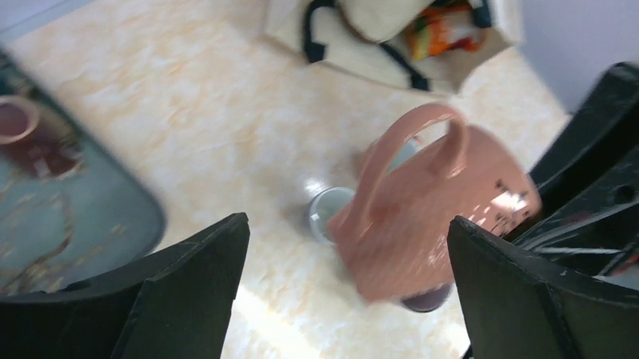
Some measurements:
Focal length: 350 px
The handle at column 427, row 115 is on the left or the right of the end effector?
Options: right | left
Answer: right
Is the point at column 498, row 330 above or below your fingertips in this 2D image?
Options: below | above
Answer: below
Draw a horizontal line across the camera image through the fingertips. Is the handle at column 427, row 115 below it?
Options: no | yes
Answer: no
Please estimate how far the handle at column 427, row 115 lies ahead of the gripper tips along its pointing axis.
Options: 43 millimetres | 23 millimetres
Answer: 43 millimetres
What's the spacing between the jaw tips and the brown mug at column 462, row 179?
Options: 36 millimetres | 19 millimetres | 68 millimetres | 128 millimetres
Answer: 68 millimetres
